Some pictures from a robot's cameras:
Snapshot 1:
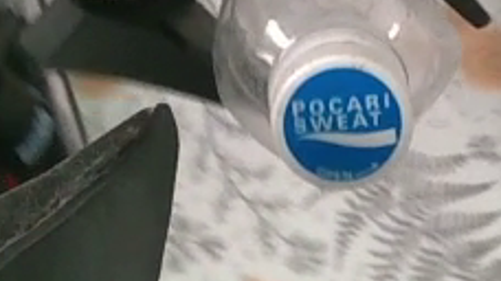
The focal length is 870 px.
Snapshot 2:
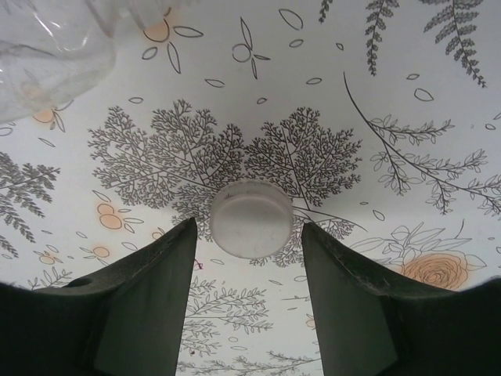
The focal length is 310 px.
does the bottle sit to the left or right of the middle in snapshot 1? right
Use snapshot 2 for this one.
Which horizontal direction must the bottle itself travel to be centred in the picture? right
